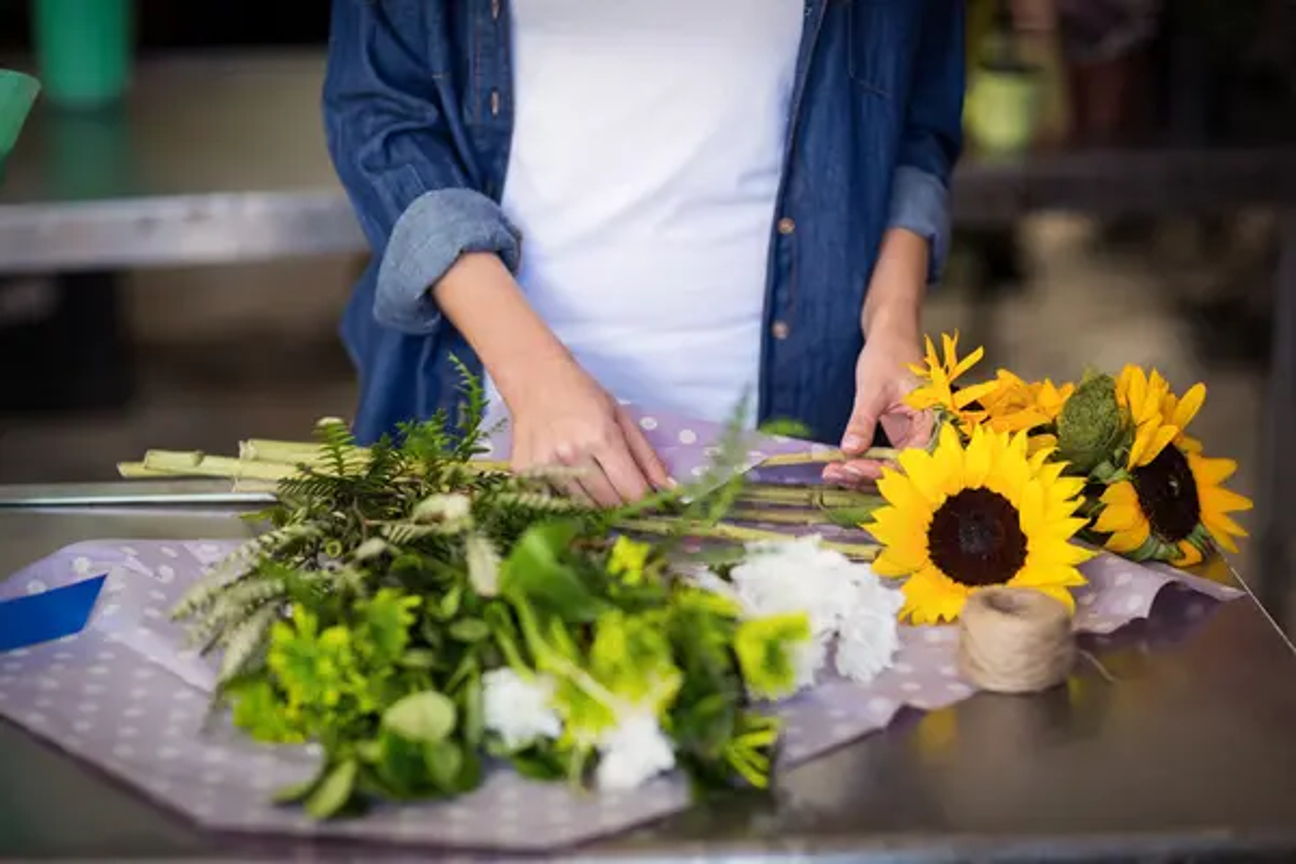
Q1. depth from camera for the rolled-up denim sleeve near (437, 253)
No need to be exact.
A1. 2.09 metres

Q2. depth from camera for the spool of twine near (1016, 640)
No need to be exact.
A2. 1.71 metres

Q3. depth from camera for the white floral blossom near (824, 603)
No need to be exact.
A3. 1.72 metres

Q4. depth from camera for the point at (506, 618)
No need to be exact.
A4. 1.64 metres

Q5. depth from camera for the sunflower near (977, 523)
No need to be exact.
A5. 1.82 metres

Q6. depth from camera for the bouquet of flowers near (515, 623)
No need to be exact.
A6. 1.65 metres

